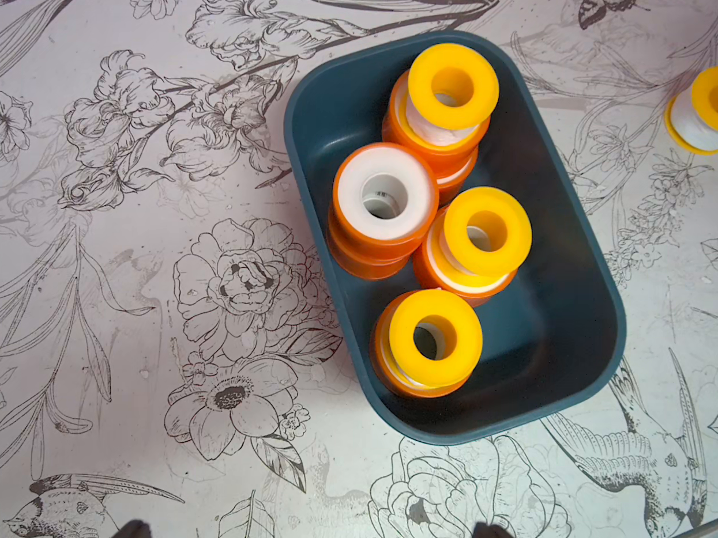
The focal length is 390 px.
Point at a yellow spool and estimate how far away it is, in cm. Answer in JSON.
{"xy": [451, 71], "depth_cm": 25.6}
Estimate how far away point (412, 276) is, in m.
0.301
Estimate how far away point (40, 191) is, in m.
0.319
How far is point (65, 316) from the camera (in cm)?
29.9
